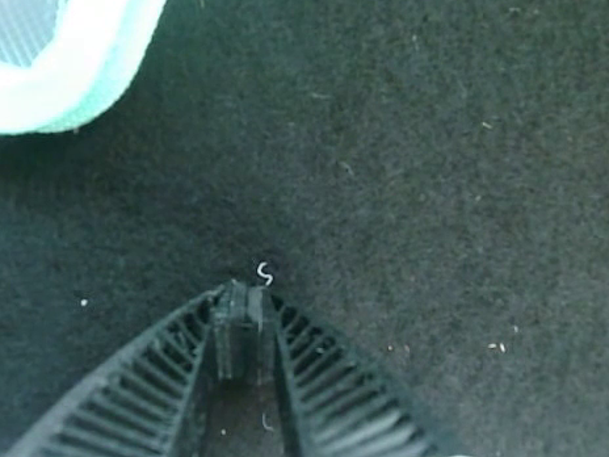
Operator: What is the distance between the camera and pixel [255, 22]? A rough figure will do.
Robot: 5 inches
Operator: Would pixel [565, 449] be more than 2 inches from the camera in this shot? True or false?
Robot: True
Operator: Give me the range from the camera to pixel [251, 223]. A rough figure will do.
Robot: 5 inches
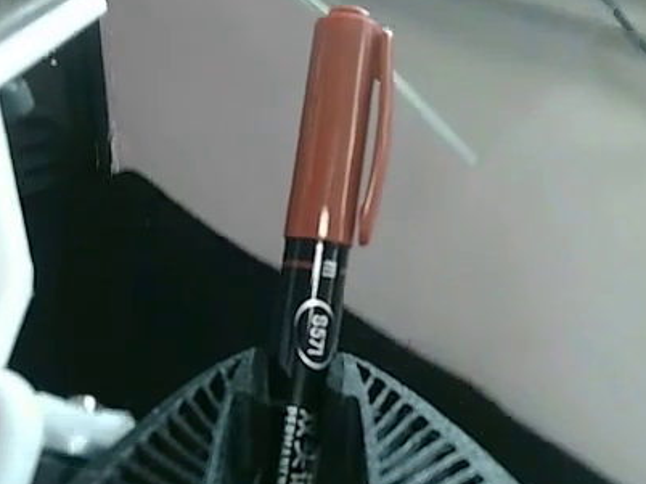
Operator: What is the distance between the camera and pixel [449, 74]? A rough figure will do.
Robot: 15 inches
Operator: Would pixel [598, 251] be more than 8.4 inches from the camera in this shot? True or false?
Robot: True
Operator: Give me the range from the camera to pixel [613, 277]. A rough figure will do.
Robot: 14 inches
